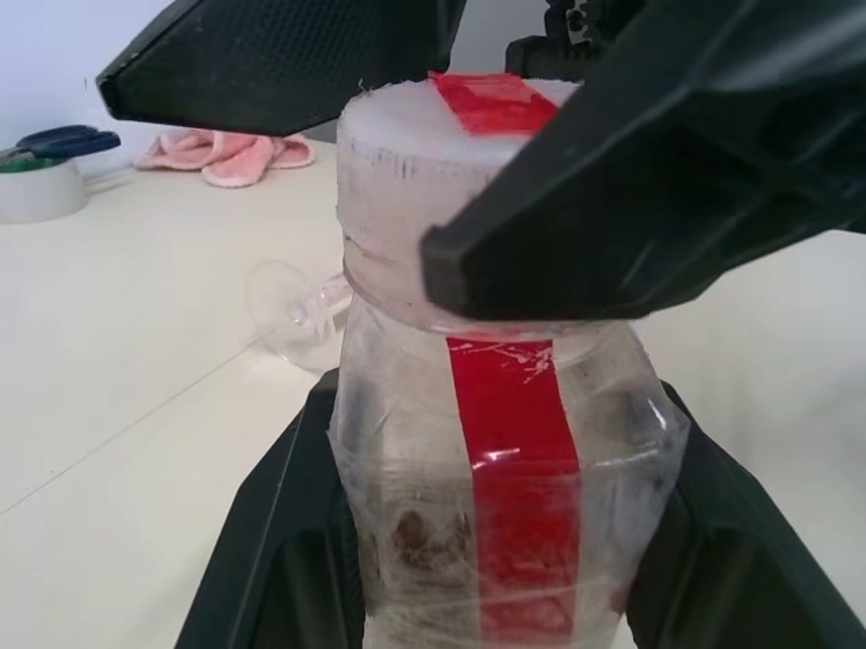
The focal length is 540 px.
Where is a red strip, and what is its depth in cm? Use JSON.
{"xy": [521, 449], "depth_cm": 5.6}
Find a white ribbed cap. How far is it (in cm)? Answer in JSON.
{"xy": [410, 168], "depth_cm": 5.6}
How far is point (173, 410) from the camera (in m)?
0.29
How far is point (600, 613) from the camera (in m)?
0.07
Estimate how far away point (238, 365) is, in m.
0.32
